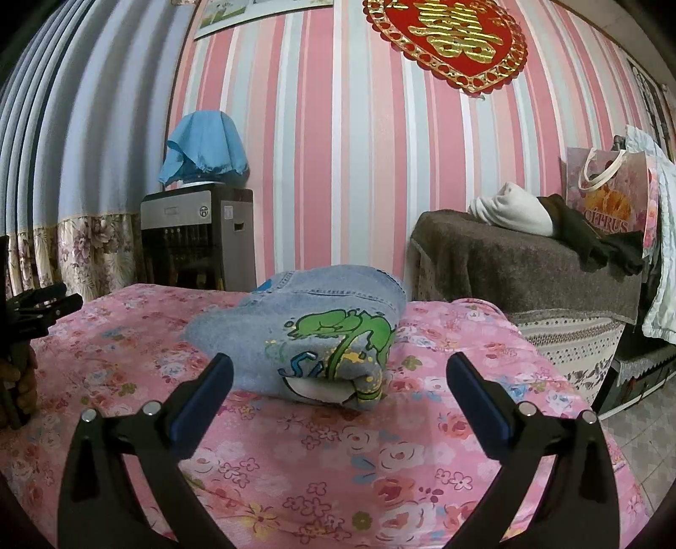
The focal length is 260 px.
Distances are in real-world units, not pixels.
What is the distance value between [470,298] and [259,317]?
440 mm

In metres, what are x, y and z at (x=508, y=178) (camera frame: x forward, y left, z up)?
(0.843, -0.694, 0.407)

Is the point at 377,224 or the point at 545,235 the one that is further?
the point at 377,224

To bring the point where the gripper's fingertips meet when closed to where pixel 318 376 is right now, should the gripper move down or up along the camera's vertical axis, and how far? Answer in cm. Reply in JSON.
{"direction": "down", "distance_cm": 4.9}

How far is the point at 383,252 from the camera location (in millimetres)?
992

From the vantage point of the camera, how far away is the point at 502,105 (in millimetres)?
760

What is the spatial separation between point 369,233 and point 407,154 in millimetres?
345

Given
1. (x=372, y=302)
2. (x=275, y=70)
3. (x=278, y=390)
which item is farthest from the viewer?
(x=275, y=70)

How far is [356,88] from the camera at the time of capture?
838mm

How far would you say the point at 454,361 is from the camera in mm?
102

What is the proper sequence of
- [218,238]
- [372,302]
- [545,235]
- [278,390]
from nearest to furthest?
1. [278,390]
2. [372,302]
3. [545,235]
4. [218,238]

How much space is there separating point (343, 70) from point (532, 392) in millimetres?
1171

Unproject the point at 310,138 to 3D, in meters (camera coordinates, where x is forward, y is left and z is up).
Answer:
(0.914, 0.112, 0.548)

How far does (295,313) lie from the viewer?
0.309 meters

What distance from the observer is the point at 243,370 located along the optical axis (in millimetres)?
243

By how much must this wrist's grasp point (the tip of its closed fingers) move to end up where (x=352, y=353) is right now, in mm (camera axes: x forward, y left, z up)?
(89, -11, -29)

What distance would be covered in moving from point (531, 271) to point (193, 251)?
0.951m

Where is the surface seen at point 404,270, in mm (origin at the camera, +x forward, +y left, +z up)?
(997, -259, 29)

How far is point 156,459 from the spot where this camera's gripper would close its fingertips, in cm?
10.0

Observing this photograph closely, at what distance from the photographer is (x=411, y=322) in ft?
1.405

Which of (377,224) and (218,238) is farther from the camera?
(377,224)

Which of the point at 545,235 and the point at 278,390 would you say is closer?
the point at 278,390

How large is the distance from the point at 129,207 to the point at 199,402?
1121mm

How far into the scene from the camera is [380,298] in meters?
0.343

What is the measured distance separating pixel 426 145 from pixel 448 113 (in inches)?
7.22

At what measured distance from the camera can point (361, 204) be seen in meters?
0.956

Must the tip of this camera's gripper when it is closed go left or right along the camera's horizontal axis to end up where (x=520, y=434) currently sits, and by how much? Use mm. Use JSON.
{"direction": "right", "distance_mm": 53}
